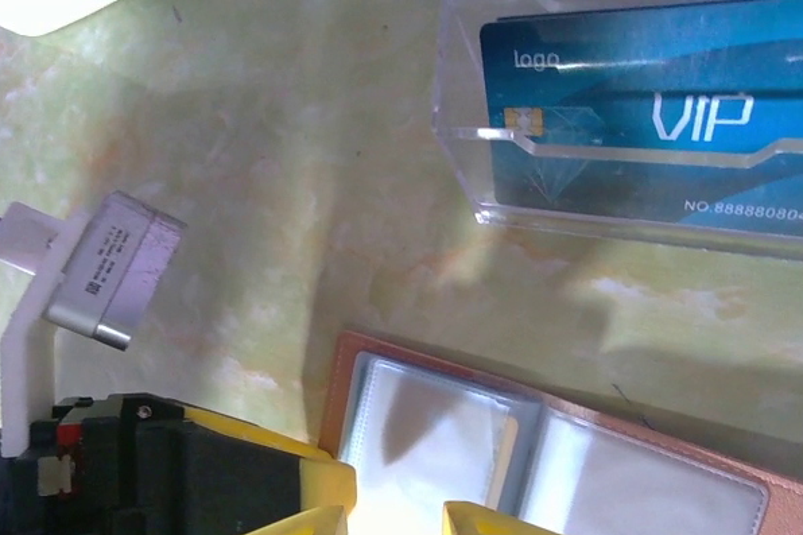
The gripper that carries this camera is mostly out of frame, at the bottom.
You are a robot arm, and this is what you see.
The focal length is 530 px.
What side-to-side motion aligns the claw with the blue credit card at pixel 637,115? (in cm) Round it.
6 centimetres to the right

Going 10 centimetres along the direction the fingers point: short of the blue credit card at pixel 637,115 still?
No

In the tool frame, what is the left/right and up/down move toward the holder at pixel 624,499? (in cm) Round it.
7 centimetres to the right, then 4 centimetres down

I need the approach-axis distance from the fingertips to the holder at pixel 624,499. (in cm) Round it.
Around 5 centimetres

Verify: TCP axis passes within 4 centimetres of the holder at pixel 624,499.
No

